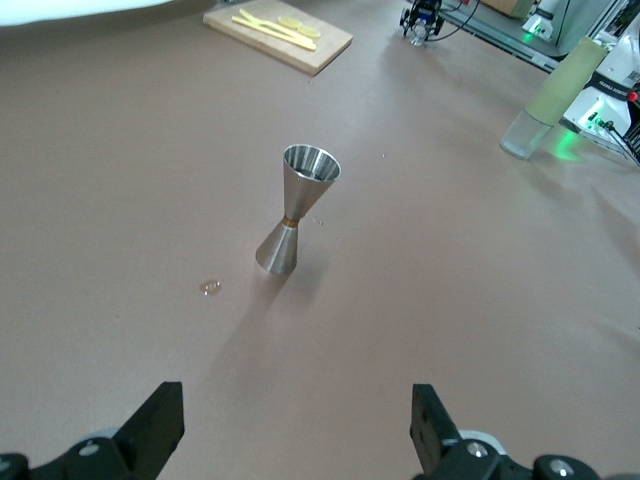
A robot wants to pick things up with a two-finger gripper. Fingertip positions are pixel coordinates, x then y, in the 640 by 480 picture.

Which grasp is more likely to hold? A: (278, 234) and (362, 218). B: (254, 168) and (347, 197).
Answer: B

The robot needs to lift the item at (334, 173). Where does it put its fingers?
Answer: [[261, 177], [339, 207]]

